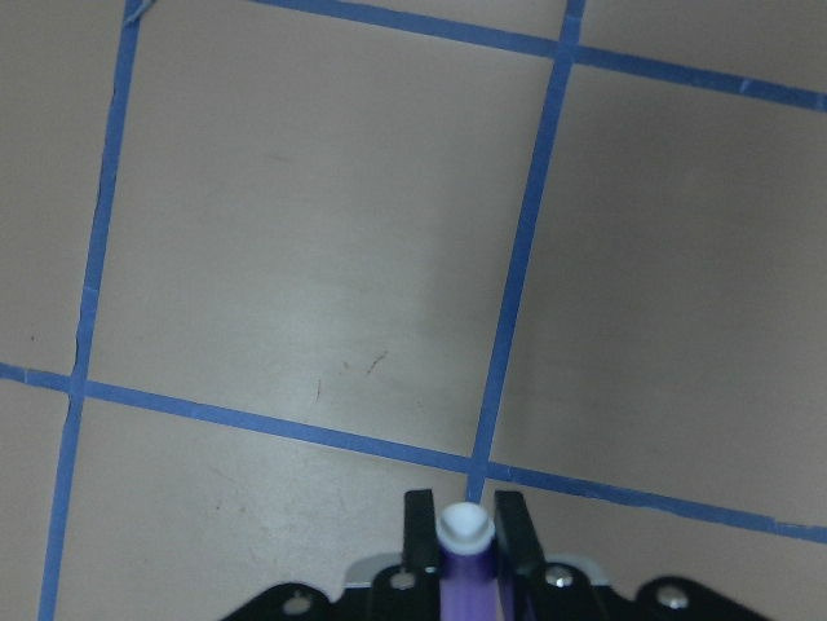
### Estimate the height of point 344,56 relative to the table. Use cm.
0.0 centimeters

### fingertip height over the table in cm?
19.0 centimeters

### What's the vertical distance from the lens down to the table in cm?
34.4 centimeters

